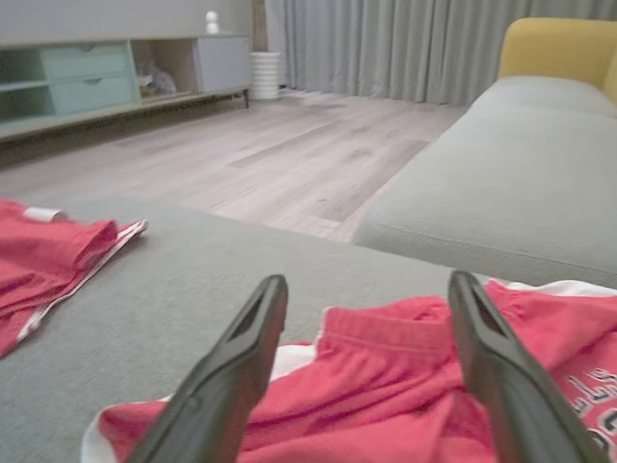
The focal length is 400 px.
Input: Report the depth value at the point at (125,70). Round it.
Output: The depth at the point at (125,70) is 224 cm.
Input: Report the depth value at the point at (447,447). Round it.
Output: The depth at the point at (447,447) is 16 cm.
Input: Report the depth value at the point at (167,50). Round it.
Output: The depth at the point at (167,50) is 269 cm.
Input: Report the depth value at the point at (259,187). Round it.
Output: The depth at the point at (259,187) is 165 cm.
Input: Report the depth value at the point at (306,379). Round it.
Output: The depth at the point at (306,379) is 19 cm.
